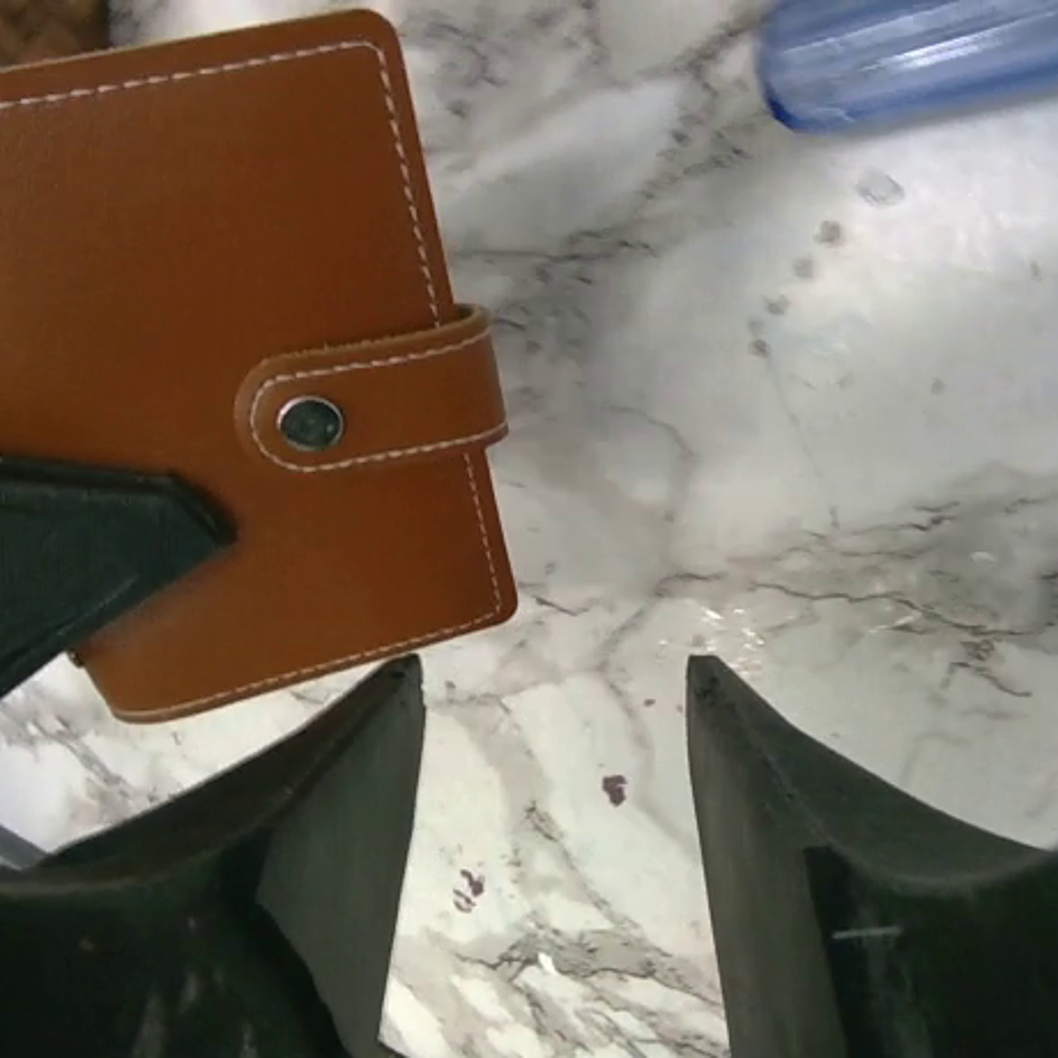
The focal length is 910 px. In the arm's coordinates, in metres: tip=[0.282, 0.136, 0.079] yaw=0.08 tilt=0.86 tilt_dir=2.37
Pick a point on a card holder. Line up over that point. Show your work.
Card holder: pixel (150, 258)
Where the gripper would land: (739, 585)
Error right in the picture ≈ -0.036 m
Error up in the picture ≈ 0.066 m
Picture right, in the arm's axes = (cos(yaw), sin(yaw)) = (cos(0.08), sin(0.08)) = (0.997, 0.080)
Picture up, in the arm's axes = (-sin(yaw), cos(yaw)) = (-0.080, 0.997)
Move = error right × picture right + error up × picture up = -0.036 × (0.997, 0.080) + 0.066 × (-0.080, 0.997) = (-0.041, 0.063) m
Goal = tip + move = (0.282, 0.136) + (-0.041, 0.063) = (0.241, 0.199) m
Length of the move = √((-0.041)² + 0.063²) = 0.075 m
Lined up to begin with (within 0.02 m)? 0.075 ≥ 0.02, so no
